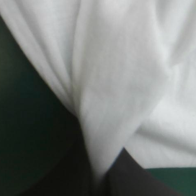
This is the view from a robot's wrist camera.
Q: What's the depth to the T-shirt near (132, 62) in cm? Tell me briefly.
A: That's 10.5 centimeters.
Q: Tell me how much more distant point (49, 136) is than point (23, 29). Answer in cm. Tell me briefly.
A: By about 2.3 centimeters.
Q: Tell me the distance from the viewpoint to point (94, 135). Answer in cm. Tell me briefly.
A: 10.3 centimeters.
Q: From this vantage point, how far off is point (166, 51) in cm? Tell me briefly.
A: About 11.1 centimeters from the camera.
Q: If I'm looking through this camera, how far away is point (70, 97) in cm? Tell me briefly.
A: Maybe 10.6 centimeters.
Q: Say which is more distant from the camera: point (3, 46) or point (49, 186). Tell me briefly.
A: Point (3, 46) lies farther out.
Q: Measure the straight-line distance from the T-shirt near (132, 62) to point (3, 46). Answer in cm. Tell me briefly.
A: It comes to 6.3 centimeters.
